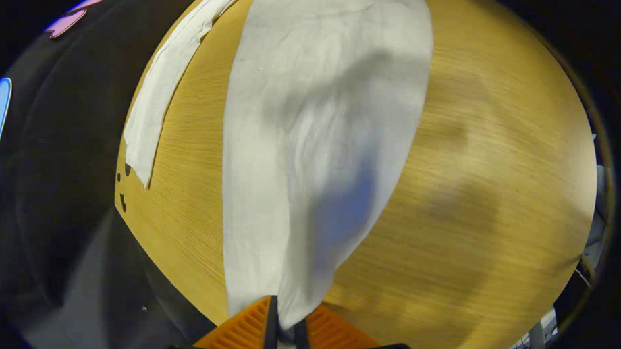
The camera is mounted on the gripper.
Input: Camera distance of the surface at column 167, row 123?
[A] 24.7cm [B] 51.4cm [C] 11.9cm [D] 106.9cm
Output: A
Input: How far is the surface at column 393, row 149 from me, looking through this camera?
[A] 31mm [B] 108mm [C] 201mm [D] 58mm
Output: B
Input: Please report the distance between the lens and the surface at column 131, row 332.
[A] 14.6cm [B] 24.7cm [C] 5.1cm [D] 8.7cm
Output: B
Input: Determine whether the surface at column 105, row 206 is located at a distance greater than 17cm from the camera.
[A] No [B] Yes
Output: B
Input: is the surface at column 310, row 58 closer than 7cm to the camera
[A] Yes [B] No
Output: B
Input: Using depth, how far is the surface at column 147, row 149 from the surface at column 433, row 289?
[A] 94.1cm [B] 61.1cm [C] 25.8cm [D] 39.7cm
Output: D
